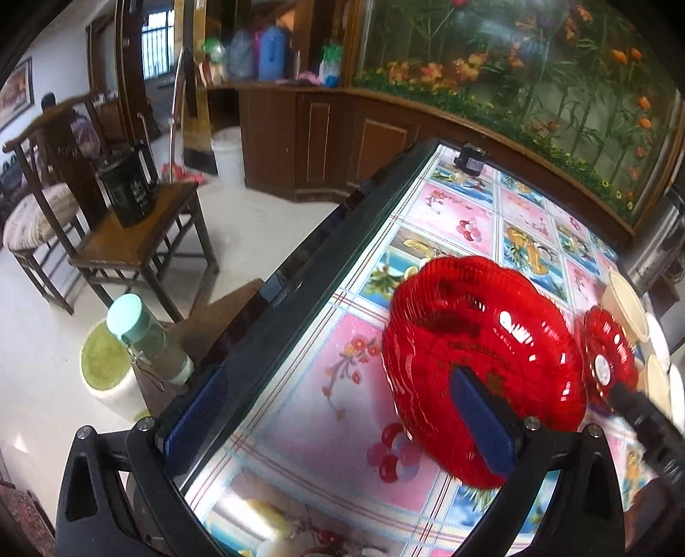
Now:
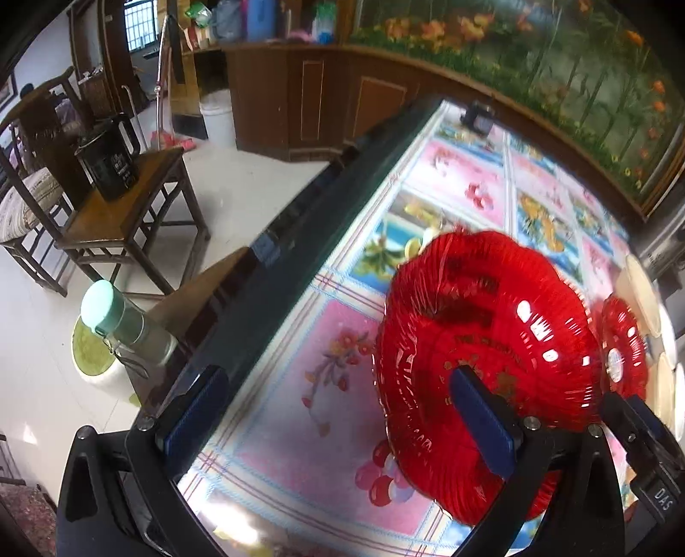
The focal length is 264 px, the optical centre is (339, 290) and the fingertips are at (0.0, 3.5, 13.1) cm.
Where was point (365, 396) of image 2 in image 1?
[375, 388]
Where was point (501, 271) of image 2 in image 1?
[485, 289]
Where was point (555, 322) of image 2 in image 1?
[536, 331]
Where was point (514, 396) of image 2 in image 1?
[502, 392]
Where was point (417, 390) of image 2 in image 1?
[417, 384]
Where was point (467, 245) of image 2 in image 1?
[454, 269]
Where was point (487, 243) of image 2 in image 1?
[472, 267]
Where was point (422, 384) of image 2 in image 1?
[421, 380]
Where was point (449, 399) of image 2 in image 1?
[445, 393]
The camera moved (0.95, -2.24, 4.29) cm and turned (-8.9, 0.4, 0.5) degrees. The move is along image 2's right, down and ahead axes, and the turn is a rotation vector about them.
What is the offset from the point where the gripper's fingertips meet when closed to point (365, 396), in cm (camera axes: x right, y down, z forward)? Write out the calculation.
In image 1: (375, 388)
Lens distortion: small
Corrected for the turn = (375, 388) rotated by (8.9, -0.4, -0.5) degrees = (372, 343)
Disparity in y = 343 - 396 = -53 px
Pixels from centre = 343 - 290 = 53 px
Depth = (focal length · move down - pixels from centre · move ahead) / disparity = (264 · (-2.24) - 53 · 4.29) / (-53) = (-591.36 - 227.37) / (-53) = -818.73 / (-53) = 15.4 cm
Right of the camera ≈ 1.6 cm
Down from the camera ≈ 6.6 cm
Offset = (right, down, depth) - fingertips = (1.6, 6.6, 15.4) - (0.0, 3.5, 13.1) = (1.6, 3.1, 2.3) cm
Between the fingers? no
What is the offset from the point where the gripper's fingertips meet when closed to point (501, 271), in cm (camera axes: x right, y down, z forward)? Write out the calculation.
In image 1: (485, 289)
Lens distortion: too large to triangulate
Depth ≈ 19.0 cm
Right of the camera ≈ 13.6 cm
Down from the camera ≈ -1.6 cm
Offset = (right, down, depth) - fingertips = (13.6, -1.6, 19.0) - (0.0, 3.5, 13.1) = (13.6, -5.1, 5.9) cm
Between the fingers? no
